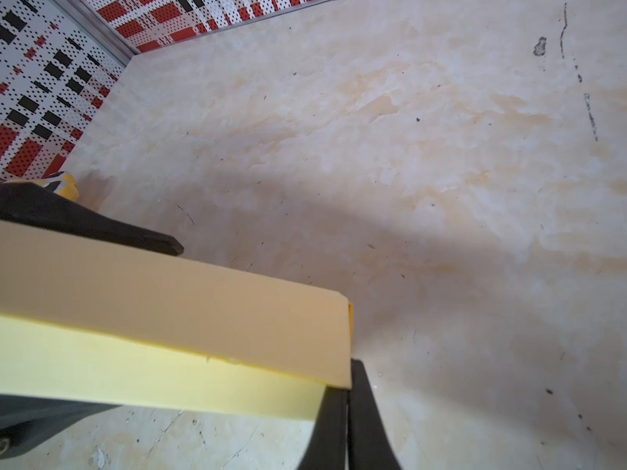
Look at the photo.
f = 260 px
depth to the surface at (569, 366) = 13.2cm
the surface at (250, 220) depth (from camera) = 28.0cm
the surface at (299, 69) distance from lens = 34.2cm
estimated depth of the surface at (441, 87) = 23.5cm
